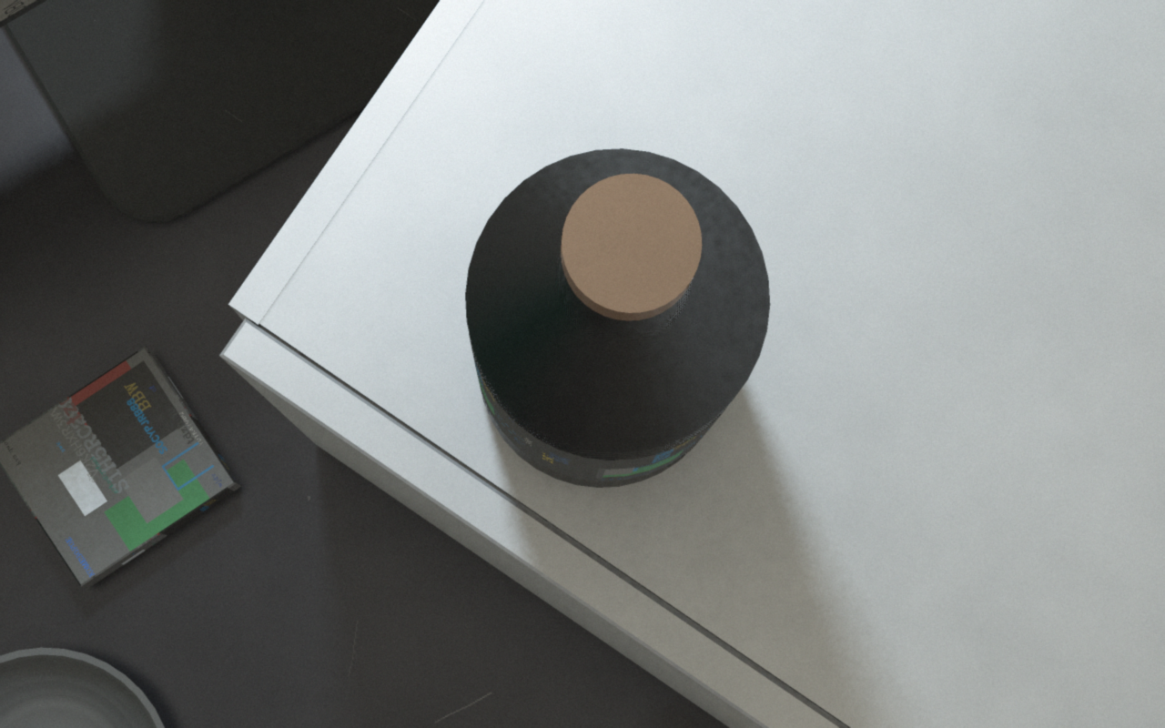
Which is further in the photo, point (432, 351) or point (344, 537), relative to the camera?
point (344, 537)

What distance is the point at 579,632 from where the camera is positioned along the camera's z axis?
143.7 centimetres

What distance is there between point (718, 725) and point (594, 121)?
0.49 metres

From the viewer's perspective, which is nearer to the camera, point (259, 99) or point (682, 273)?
point (682, 273)

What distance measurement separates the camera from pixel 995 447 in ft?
3.27

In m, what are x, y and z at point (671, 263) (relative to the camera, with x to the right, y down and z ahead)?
(0.019, -0.021, 0.696)

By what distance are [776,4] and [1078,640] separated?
0.708 feet

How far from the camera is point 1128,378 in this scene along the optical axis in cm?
99.8

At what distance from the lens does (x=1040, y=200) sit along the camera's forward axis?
1.00 metres

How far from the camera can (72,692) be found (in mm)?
1422

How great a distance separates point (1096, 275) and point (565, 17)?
181mm

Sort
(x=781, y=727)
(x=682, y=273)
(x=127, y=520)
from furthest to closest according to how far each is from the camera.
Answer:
(x=127, y=520)
(x=781, y=727)
(x=682, y=273)

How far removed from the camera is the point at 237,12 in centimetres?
144.8

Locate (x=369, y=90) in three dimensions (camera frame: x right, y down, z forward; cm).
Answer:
(-9.4, -12.1, 144.6)

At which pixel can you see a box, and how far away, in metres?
(116, 468), 1.412 metres

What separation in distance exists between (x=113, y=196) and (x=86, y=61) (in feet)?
0.20

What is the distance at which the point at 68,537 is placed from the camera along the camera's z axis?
1.41 metres

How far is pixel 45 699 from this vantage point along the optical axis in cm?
142.4
